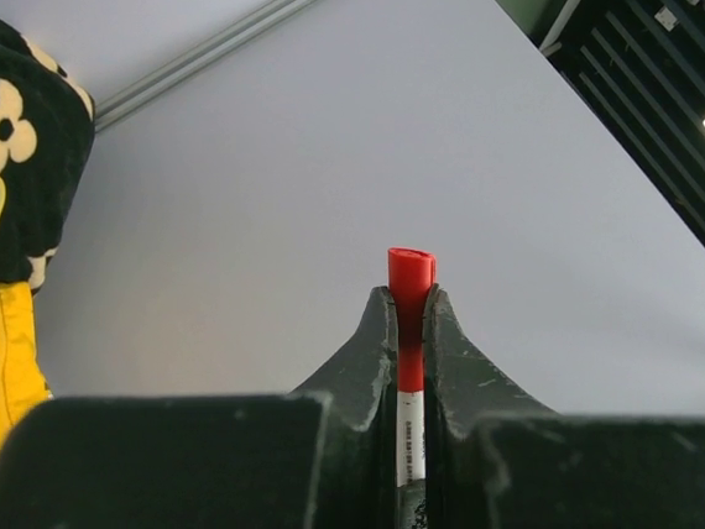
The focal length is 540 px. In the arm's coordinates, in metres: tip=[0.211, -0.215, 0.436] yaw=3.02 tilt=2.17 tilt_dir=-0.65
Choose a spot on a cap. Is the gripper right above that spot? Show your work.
Cap: pixel (411, 277)
Going straight down, the gripper lands at: (413, 301)
Offset right in the picture: about -0.005 m
Offset up in the picture: about -0.006 m, after correcting for the viewing angle (in raw pixels, the point is above the landing spot)
Picture right, in the arm's axes = (cos(yaw), sin(yaw)) = (cos(3.02), sin(3.02)) = (-0.993, 0.121)
Picture up, in the arm's axes = (-sin(yaw), cos(yaw)) = (-0.121, -0.993)
Move = offset right * picture right + offset up * picture up = -0.005 * (-0.993, 0.121) + (-0.006) * (-0.121, -0.993) = (0.006, 0.005) m
Goal = tip + move = (0.211, -0.215) + (0.006, 0.005) = (0.217, -0.210) m
Length of the move = sqrt(0.006^2 + 0.005^2) = 0.008 m
Lined up (within 0.02 m)? 0.008 < 0.02, so yes
